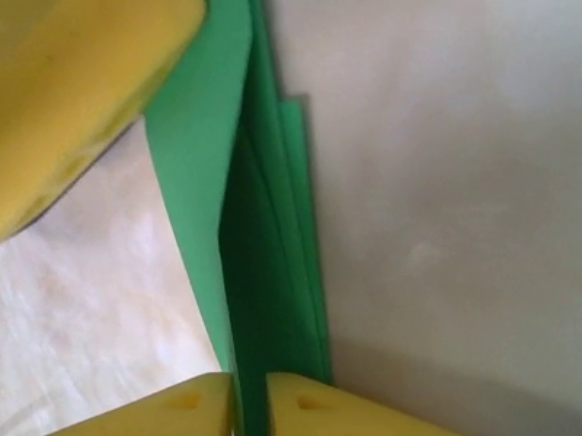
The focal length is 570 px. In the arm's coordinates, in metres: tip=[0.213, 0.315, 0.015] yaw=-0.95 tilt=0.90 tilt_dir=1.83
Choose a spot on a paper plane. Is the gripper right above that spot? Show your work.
Paper plane: at (211, 148)
Going straight down, the gripper lands at: (265, 392)
Offset right in the image ~ -0.015 m
Offset up in the image ~ 0.040 m
Image right, in the arm's axes = (cos(yaw), sin(yaw)) = (cos(-0.95), sin(-0.95)) = (0.582, -0.813)
Image up, in the arm's axes = (-sin(yaw), cos(yaw)) = (0.813, 0.582)
Move = offset right * image right + offset up * image up = -0.015 * (0.582, -0.813) + 0.040 * (0.813, 0.582) = (0.024, 0.035) m
New position = tip + move = (0.213, 0.315) + (0.024, 0.035) = (0.237, 0.350) m
Distance to move = sqrt(0.024**2 + 0.035**2) = 0.042 m
Lined up (within 0.02 m)? 0.042 >= 0.02, so no
